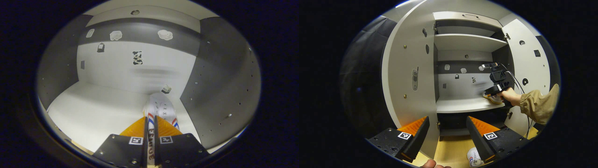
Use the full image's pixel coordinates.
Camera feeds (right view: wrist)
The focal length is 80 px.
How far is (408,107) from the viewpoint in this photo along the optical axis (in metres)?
0.120

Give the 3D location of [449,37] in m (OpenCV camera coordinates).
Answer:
(0.009, -0.304, 0.345)

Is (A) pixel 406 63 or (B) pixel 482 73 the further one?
(B) pixel 482 73

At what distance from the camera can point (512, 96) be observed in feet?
0.723

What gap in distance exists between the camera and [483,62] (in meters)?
0.554

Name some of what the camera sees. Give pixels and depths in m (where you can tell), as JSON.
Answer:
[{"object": "shoe", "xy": [494, 98], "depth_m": 0.366}, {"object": "wooden floor", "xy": [450, 149]}, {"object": "tan sleeve", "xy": [539, 105]}]

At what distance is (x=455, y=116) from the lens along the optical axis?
0.584m

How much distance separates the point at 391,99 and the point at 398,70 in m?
0.050

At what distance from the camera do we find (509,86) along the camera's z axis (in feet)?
0.864

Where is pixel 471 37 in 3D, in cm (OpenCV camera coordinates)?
(12.8, -30.6, 32.7)

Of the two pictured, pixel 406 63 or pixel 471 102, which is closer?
pixel 406 63

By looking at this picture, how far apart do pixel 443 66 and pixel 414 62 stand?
433mm

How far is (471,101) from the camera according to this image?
46.0 cm

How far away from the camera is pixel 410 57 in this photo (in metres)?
0.127

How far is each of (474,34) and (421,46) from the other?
0.612 meters

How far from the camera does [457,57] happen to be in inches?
21.86

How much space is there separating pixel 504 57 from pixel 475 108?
449mm

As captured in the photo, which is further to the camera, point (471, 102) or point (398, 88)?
point (471, 102)
